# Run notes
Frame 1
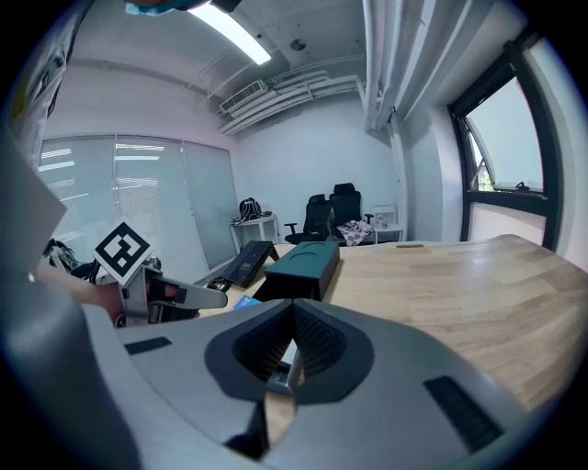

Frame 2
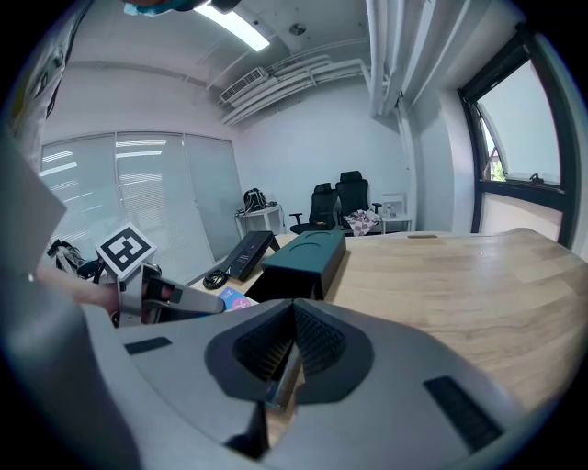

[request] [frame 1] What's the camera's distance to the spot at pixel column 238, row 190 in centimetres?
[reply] Roughly 297 centimeters from the viewpoint.
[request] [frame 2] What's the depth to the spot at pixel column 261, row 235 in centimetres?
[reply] It's roughly 47 centimeters from the lens.
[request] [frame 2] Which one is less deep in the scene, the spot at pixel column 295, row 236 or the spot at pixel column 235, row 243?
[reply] The spot at pixel column 295, row 236 is nearer.
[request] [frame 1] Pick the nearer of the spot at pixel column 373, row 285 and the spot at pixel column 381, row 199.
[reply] The nearer one is the spot at pixel column 373, row 285.
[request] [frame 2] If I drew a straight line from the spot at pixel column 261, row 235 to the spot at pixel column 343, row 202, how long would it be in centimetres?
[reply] approx 196 centimeters
